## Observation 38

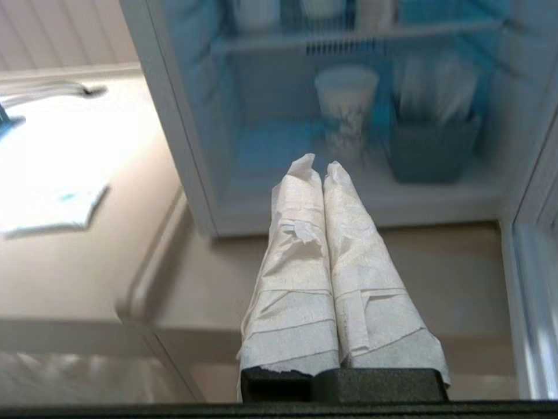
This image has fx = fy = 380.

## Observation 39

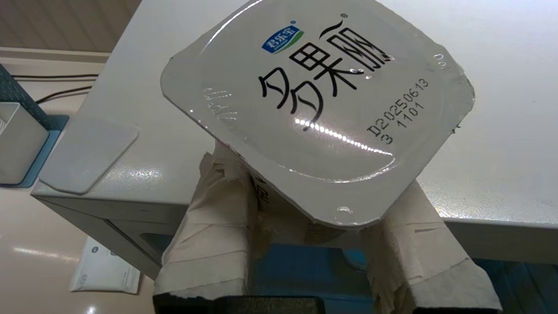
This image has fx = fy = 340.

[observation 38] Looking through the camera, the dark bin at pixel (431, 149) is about 39.0 centimetres away.
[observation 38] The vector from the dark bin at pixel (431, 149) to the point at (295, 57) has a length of 23.2 centimetres.
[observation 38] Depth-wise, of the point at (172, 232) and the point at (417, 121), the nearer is the point at (417, 121).
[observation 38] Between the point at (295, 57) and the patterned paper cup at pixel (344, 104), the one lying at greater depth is the point at (295, 57).
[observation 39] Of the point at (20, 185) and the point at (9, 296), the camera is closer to the point at (9, 296).
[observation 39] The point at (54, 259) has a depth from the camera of 59.3 centimetres.
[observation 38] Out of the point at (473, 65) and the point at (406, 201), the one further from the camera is the point at (406, 201).
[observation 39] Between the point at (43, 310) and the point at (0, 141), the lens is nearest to the point at (43, 310).
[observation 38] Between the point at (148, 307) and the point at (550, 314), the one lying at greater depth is the point at (148, 307).
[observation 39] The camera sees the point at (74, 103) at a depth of 78.9 centimetres.
